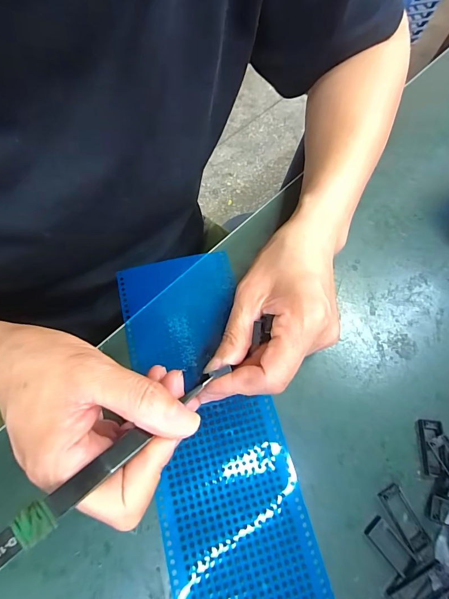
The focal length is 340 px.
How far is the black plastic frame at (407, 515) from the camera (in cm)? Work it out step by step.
Endpoints: (385, 487), (422, 549)
Physical size ≈ 4.6 cm
Size in pixels = √((422 − 385)² + (549 − 487)²) = 72 px
Distance = focal length × physical size ÷ size in pixels = 340 × 4.6 ÷ 72 = 21.7 cm
